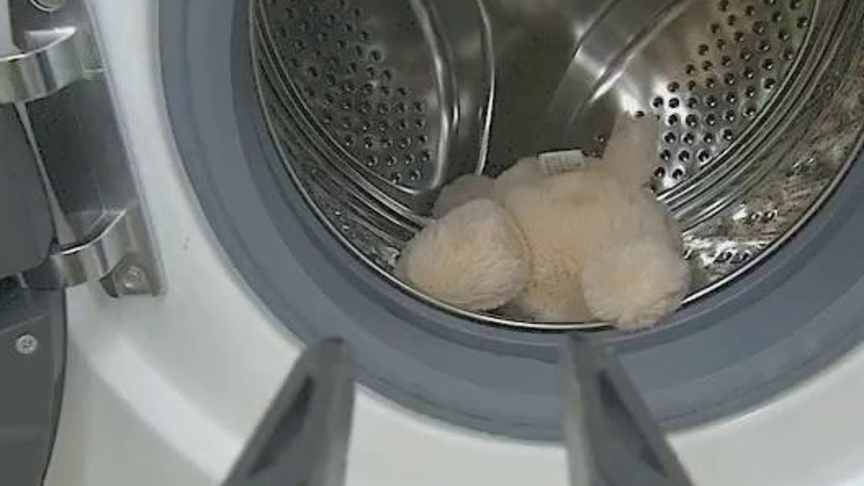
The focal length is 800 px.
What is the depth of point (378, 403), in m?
0.402
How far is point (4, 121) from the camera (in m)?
0.286
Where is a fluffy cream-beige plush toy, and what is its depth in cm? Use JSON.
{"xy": [549, 246], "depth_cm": 49.8}
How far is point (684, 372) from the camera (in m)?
0.396
